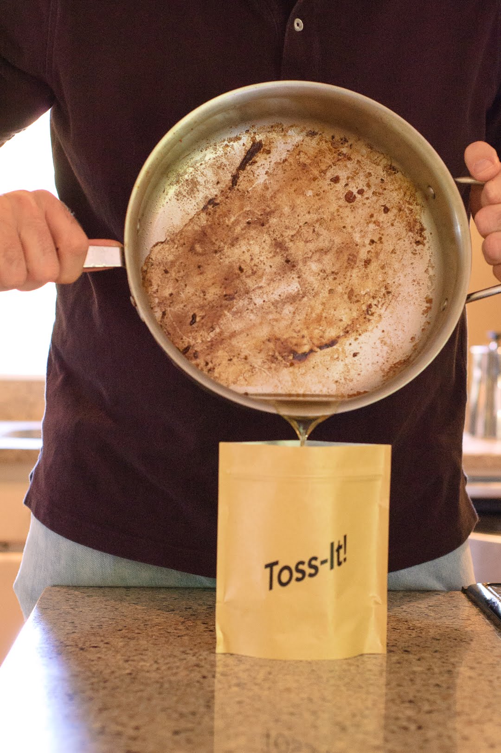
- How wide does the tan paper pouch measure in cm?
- 14.1 centimeters
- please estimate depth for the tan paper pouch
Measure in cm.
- 93.2 centimeters
